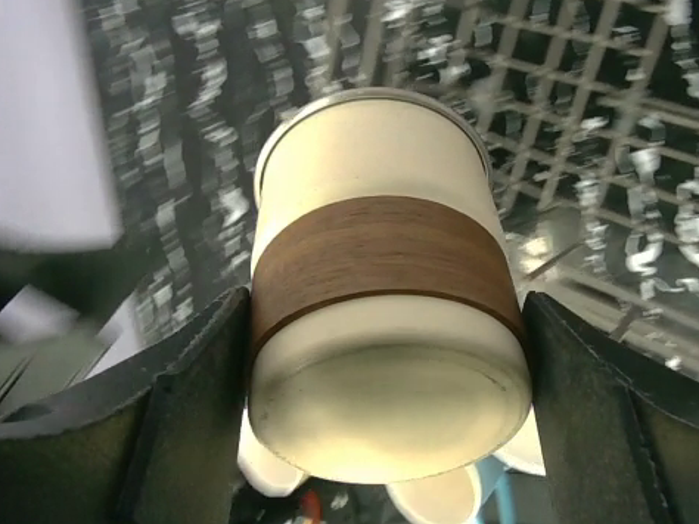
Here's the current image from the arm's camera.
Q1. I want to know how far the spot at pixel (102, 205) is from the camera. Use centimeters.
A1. Depth: 83cm.

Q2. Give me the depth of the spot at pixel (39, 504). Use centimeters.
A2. The spot at pixel (39, 504) sits about 6cm away.

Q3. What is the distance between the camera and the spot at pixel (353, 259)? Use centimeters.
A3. I'd estimate 12cm.

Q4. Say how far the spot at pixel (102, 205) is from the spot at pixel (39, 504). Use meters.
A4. That's roughly 0.83m.

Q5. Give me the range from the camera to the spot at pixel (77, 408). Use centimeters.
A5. About 8cm.

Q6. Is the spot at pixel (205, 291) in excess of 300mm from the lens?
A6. Yes

